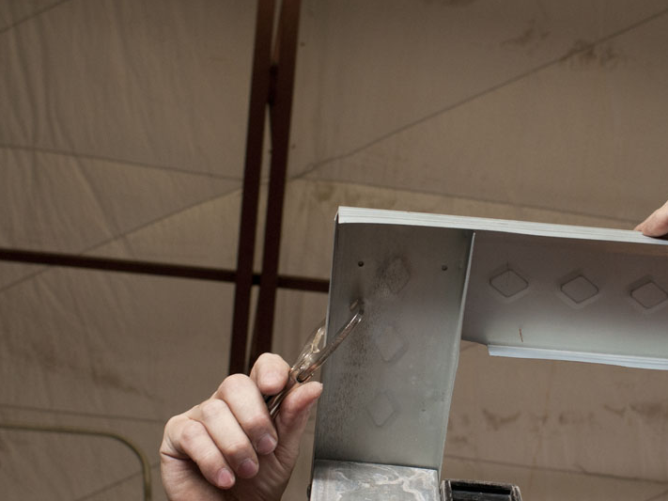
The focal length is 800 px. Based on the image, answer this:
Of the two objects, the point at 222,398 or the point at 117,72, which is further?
the point at 117,72

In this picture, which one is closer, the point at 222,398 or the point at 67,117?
the point at 222,398

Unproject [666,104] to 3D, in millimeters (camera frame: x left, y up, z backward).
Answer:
(-1562, 688, -3644)

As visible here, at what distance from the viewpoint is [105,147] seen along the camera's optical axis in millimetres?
3872

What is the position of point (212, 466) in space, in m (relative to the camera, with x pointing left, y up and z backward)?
(0.13, -0.23, -0.84)

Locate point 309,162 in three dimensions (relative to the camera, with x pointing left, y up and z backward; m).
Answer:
(0.11, 0.41, -3.84)

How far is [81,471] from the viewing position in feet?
13.8

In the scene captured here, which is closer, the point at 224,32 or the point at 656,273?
the point at 656,273

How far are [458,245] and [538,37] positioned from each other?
3196 mm

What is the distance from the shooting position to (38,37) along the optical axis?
3801mm

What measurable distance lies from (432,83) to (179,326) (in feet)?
5.61

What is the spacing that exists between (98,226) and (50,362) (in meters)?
0.74

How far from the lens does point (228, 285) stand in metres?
4.00

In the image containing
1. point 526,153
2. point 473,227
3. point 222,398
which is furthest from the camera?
point 526,153

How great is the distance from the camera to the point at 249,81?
384 cm

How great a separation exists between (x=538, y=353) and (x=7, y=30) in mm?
3602

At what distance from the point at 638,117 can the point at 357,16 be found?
54.6 inches

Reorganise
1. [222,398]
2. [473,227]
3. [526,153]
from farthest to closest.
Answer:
[526,153] → [222,398] → [473,227]

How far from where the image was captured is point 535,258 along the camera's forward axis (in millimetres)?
758

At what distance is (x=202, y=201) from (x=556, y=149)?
67.1 inches

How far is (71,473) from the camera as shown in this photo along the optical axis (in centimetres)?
422

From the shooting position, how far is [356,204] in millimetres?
3815

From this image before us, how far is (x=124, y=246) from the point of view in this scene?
3974mm
